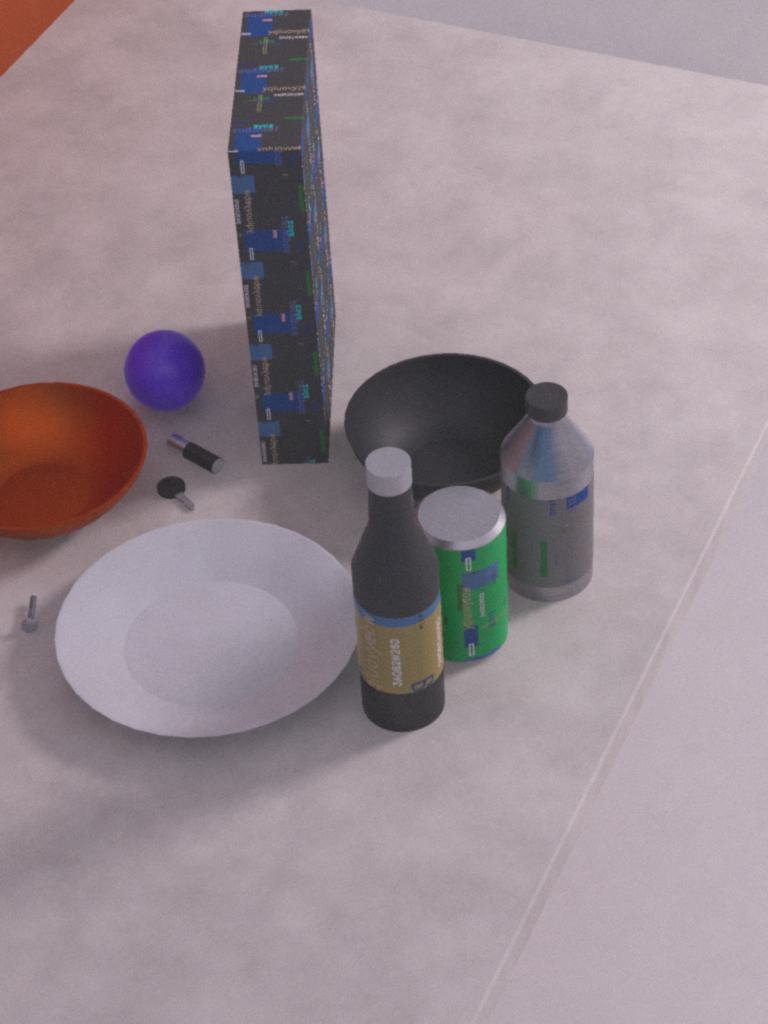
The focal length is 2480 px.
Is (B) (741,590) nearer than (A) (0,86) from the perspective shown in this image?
No

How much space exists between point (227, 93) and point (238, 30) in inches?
4.42

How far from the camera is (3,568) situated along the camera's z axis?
191.2cm

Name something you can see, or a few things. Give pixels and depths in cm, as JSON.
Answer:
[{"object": "can", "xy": [468, 569], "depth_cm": 174.4}, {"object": "battery", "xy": [194, 453], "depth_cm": 198.0}]

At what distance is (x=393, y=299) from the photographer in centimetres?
213.4

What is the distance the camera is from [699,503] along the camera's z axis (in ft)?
6.320

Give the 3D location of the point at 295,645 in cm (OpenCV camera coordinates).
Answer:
(-6.5, 9.8, 183.0)

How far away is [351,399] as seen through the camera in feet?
6.415

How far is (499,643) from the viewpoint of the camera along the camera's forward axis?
71.36 inches

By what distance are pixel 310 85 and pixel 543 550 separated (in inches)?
15.68

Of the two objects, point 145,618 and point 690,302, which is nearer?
point 145,618

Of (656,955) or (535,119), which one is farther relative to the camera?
(656,955)

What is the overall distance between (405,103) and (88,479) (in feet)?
1.911

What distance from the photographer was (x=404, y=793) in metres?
1.725

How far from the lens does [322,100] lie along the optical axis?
2.365 m

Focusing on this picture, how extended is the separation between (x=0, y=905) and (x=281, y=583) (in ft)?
1.128

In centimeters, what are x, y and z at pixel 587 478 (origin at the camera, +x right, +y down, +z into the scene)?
(14.7, -2.4, 179.1)

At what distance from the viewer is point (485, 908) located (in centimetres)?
164.8
